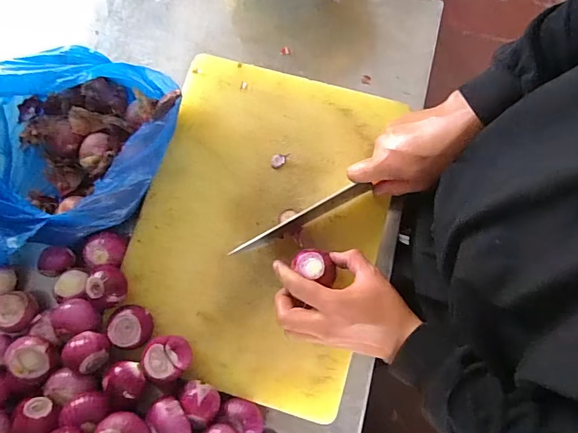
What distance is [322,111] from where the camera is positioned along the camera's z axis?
539mm

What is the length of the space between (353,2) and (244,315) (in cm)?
45.6

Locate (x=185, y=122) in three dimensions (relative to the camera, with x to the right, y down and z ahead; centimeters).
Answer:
(-13.5, -12.4, 54.4)

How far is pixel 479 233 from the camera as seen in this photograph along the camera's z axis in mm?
328

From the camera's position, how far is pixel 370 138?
529mm

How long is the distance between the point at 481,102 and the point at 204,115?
332 mm

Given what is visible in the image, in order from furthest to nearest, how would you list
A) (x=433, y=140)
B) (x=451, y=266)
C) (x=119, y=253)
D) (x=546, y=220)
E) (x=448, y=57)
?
(x=448, y=57), (x=119, y=253), (x=433, y=140), (x=451, y=266), (x=546, y=220)

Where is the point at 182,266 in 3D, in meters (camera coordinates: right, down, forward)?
(-0.132, 0.062, 0.523)

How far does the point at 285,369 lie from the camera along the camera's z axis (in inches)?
19.50

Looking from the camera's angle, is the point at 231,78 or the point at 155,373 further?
the point at 231,78

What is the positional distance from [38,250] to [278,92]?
38.3cm

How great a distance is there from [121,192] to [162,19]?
26.6 centimetres

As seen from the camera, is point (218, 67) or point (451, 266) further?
point (218, 67)

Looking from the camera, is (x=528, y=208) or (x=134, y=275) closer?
(x=528, y=208)

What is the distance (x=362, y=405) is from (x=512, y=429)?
198 millimetres

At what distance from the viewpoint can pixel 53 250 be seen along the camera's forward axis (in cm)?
52.6

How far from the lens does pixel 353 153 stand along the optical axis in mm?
529

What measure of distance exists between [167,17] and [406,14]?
33.9cm

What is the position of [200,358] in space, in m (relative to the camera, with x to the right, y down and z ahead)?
(-0.104, 0.168, 0.499)

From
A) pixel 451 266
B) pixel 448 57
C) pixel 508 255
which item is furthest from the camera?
pixel 448 57

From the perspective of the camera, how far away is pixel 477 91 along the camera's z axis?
394mm

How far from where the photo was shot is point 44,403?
0.454 meters

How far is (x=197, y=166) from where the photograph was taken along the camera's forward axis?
0.536 metres
